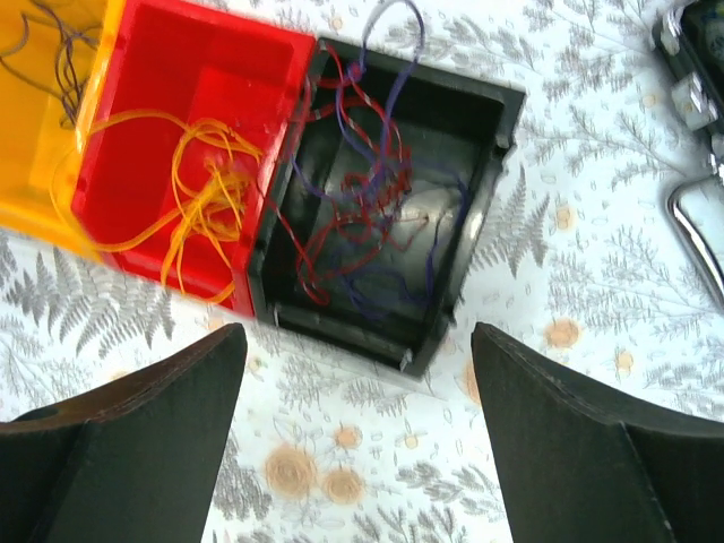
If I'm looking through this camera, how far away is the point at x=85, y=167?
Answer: Approximately 0.270 m.
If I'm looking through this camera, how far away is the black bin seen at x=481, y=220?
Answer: Approximately 0.239 m.
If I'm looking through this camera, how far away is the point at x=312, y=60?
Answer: Approximately 0.248 m.
